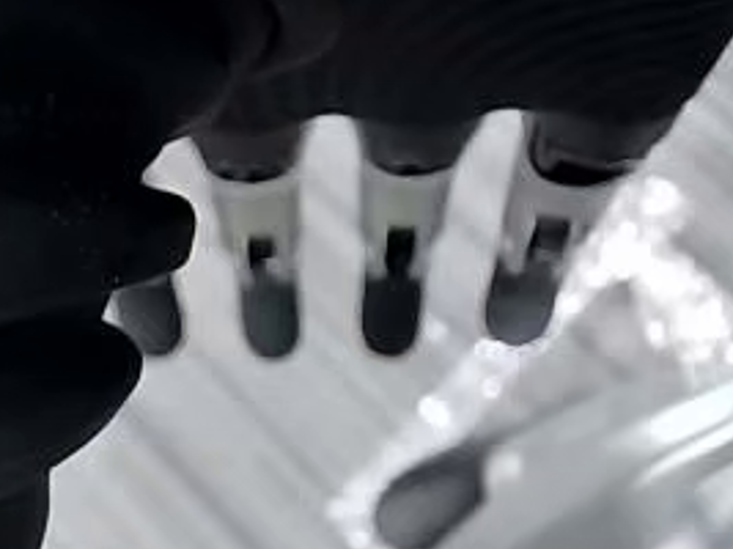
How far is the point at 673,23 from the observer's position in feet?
0.350

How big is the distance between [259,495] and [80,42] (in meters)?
0.547

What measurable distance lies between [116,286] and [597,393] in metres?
0.529

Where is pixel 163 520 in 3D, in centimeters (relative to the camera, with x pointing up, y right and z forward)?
(-18.0, -14.9, 57.6)

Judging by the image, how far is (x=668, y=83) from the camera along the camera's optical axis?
0.118 meters

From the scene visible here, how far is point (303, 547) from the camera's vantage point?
563mm

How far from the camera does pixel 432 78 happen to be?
0.101 m

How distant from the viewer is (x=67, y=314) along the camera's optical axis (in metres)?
0.073

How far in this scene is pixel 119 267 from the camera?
7.2 cm

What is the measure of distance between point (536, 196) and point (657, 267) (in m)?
0.448

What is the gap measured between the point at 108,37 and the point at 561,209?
11.4cm

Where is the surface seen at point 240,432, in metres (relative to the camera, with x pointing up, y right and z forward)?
(-0.114, -0.090, 0.582)

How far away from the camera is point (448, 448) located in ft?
1.855

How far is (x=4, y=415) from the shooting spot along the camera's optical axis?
0.067m

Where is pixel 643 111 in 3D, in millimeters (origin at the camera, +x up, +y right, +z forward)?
(21, 37, 122)

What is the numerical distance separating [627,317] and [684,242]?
59mm

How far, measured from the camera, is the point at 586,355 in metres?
0.571
